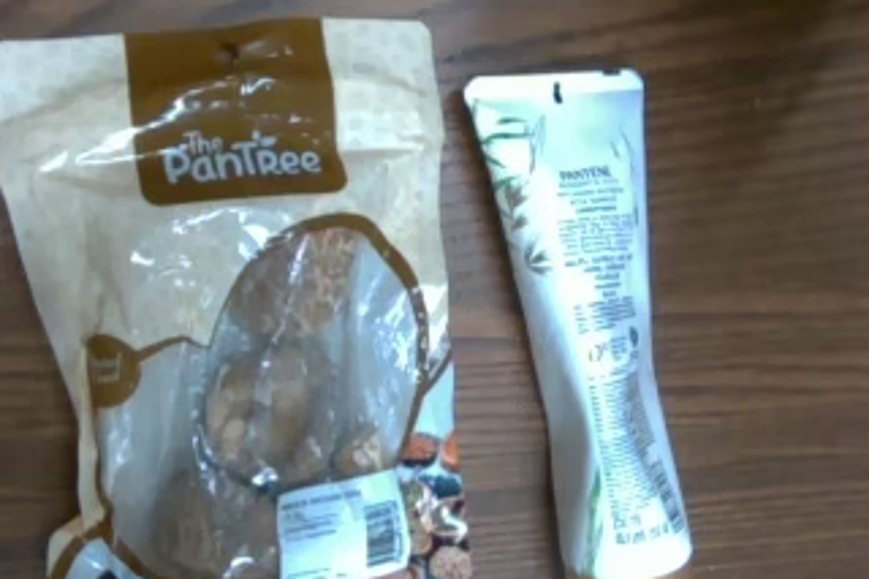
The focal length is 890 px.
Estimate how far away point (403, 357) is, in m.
0.323
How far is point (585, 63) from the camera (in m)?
0.351
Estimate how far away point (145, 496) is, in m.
0.296
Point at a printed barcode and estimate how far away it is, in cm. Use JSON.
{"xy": [384, 553], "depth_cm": 32.0}
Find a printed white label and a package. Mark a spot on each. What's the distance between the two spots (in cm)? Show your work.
Printed white label: at (343, 517), depth ≈ 31.5 cm
Package: at (221, 156), depth ≈ 29.6 cm
Offset in the image plane ≈ 13.2 cm
Depth offset = 31.5 − 29.6 = 1.9 cm
Total distance = √(offset in the image plane² + depth offset²) = √(13.2² + 1.9²) = 13.3 cm
